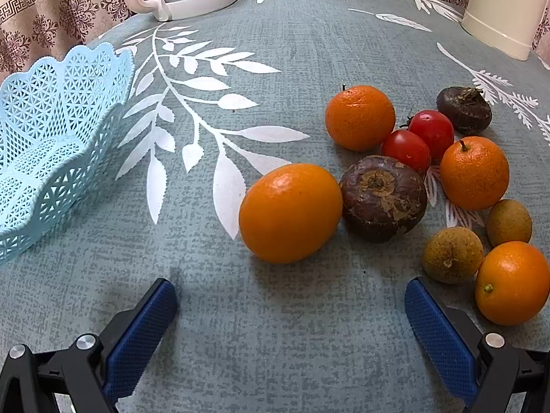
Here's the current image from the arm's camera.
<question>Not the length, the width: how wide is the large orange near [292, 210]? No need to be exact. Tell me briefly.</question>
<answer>Somewhere near 0.04 m.</answer>
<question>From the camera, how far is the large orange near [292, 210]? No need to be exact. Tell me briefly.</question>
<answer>Estimated at 0.10 m.</answer>
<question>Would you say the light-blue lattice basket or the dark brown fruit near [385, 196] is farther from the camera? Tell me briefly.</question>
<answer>The light-blue lattice basket, it's more distant.</answer>
